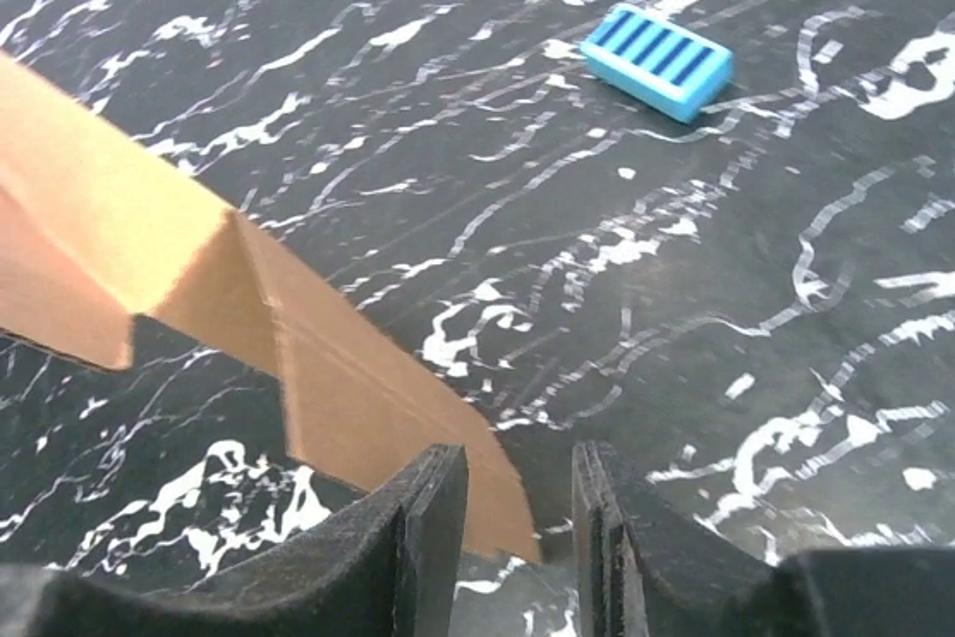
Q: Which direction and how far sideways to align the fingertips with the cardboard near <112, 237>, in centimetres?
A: Left: 9.1 cm.
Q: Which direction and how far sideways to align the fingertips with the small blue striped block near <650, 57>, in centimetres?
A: Right: 5.1 cm.
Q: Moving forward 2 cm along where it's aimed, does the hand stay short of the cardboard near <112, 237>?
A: Yes.
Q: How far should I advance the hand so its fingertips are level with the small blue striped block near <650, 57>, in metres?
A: 0.190 m.
